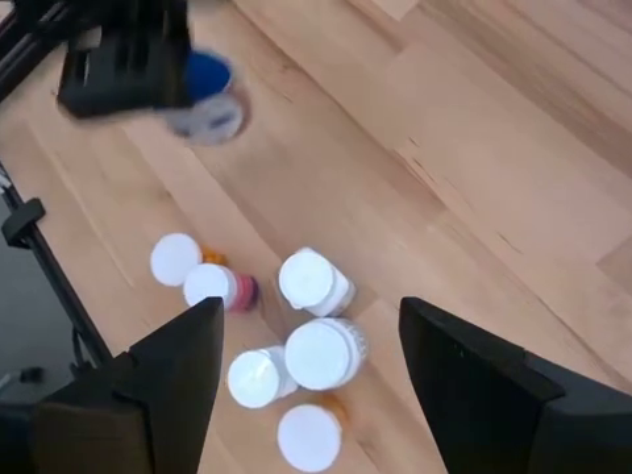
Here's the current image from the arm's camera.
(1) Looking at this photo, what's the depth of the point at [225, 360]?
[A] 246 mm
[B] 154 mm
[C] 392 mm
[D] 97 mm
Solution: C
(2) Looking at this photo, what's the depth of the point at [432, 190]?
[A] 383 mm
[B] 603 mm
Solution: A
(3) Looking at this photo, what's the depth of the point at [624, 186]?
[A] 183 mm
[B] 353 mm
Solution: B
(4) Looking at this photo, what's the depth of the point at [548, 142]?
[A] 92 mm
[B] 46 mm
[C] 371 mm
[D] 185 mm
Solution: C
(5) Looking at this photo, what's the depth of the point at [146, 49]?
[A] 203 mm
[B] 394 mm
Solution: A
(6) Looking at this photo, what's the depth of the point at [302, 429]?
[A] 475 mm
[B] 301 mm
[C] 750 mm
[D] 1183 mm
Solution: B
